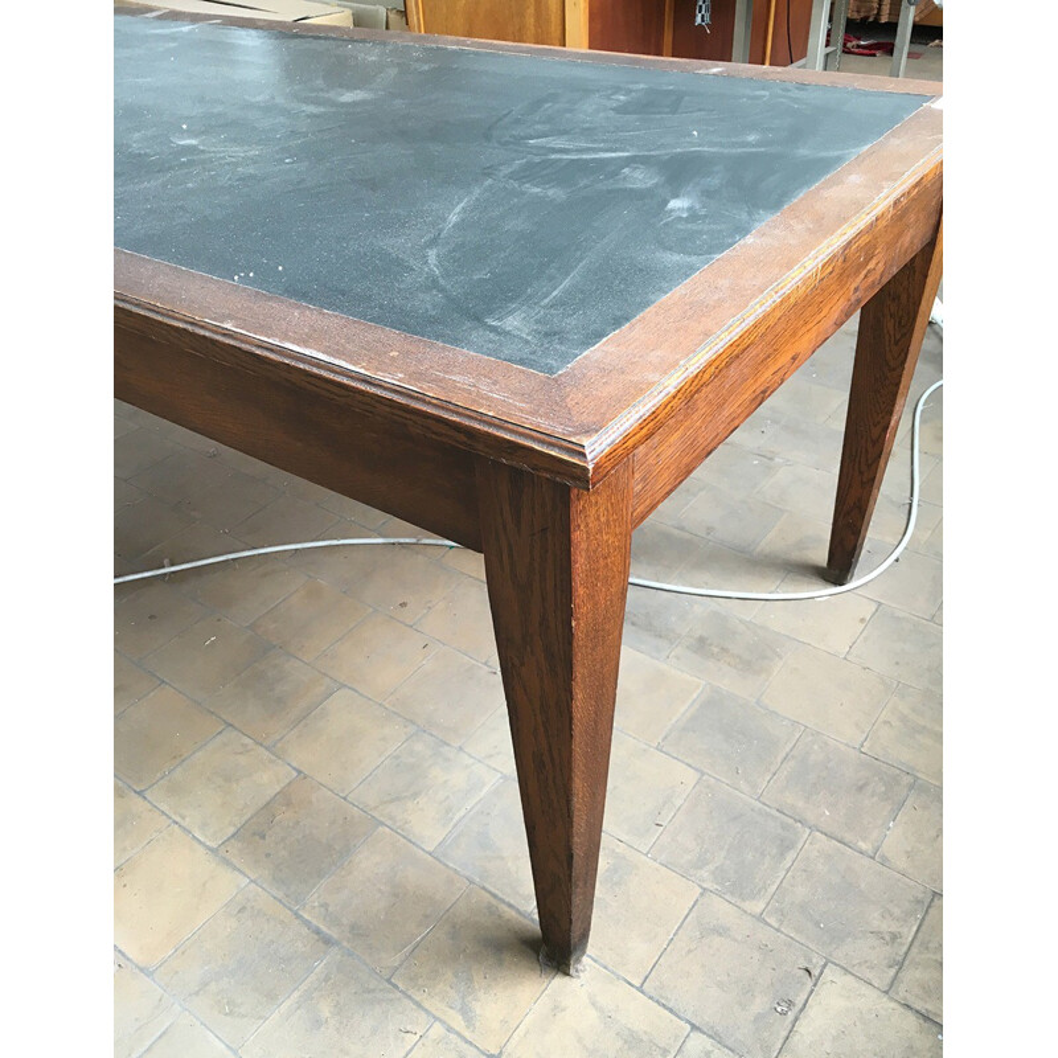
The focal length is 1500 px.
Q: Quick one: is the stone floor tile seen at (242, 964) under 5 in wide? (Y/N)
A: N.
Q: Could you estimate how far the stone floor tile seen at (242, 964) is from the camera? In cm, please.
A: Estimated at 215.9 cm.
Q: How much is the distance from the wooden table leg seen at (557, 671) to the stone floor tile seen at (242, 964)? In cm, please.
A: They're about 75.5 cm apart.
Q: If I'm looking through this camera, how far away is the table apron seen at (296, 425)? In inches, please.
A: Maybe 70.8 in.
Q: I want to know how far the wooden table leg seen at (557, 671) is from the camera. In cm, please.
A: About 176.0 cm from the camera.
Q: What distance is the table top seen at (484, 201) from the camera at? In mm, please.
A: 2011 mm from the camera.
